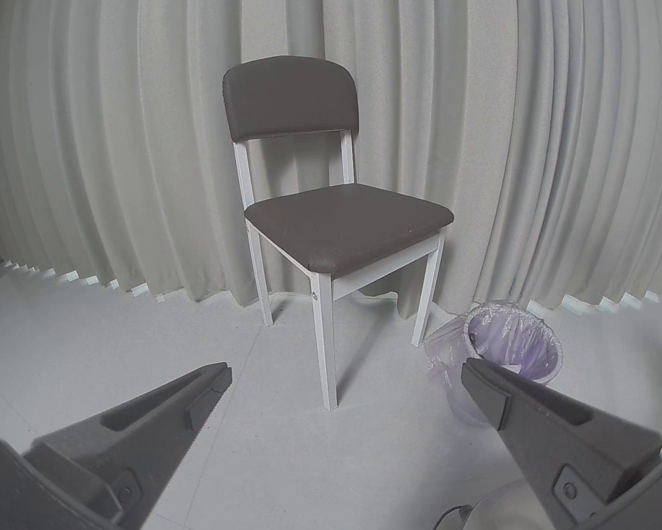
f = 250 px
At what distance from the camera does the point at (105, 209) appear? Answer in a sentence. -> The estimated depth of the point at (105, 209) from the camera is 79.4 centimetres.
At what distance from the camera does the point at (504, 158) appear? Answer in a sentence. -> From the viewpoint of this photo, the point at (504, 158) is 55.2 centimetres away.
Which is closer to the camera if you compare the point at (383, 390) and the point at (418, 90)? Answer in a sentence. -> From the camera's viewpoint, the closer of the point at (383, 390) and the point at (418, 90) is the point at (418, 90).
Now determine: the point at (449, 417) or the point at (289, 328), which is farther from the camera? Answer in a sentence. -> Looking at the point at (449, 417) and the point at (289, 328), the one further back is the point at (289, 328).
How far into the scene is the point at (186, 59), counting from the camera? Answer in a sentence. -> From the look of it, the point at (186, 59) is 53.0 centimetres from the camera.
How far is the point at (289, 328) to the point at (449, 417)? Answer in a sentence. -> The distance from the point at (289, 328) to the point at (449, 417) is 55.2 centimetres.
